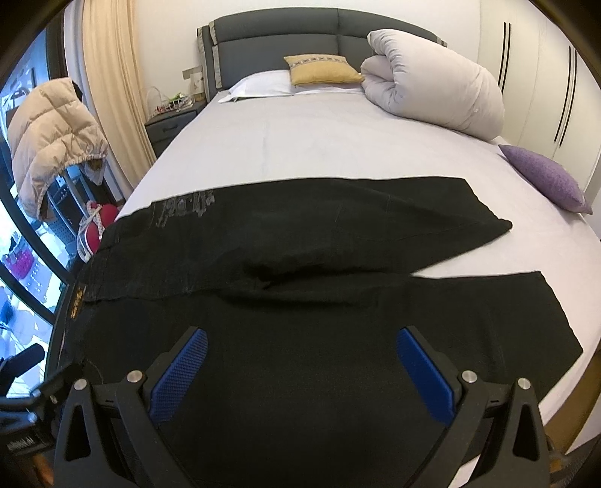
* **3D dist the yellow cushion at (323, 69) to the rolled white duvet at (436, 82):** 0.688 metres
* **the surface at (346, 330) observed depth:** 0.182 metres
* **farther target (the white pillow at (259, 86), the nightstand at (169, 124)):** the nightstand
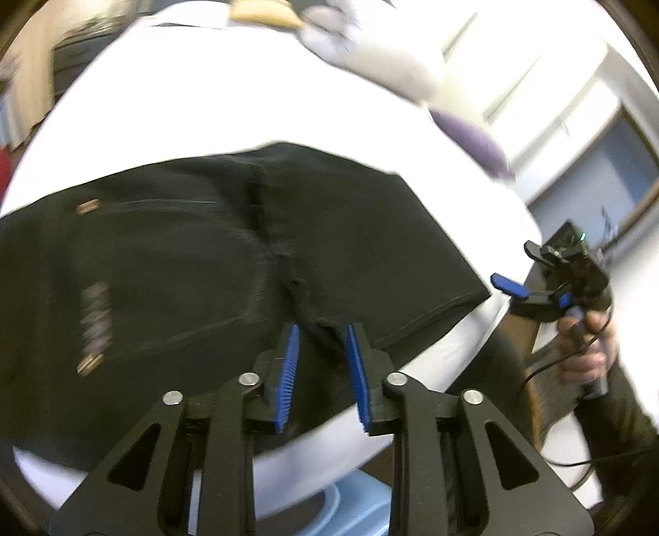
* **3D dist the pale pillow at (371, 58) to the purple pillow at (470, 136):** 0.533 metres
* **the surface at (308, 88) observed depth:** 0.509 metres
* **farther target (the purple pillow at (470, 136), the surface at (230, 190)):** the purple pillow at (470, 136)
